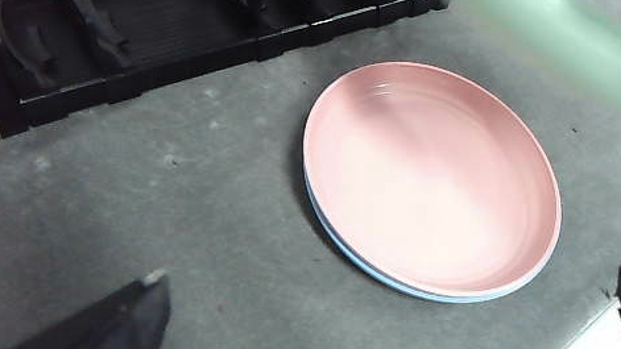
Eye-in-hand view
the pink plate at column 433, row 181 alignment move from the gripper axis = right by 2.9 centimeters, down by 12.1 centimeters
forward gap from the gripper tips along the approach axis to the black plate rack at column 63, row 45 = 33.0 centimeters
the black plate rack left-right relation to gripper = left
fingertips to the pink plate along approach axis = 32.0 centimeters
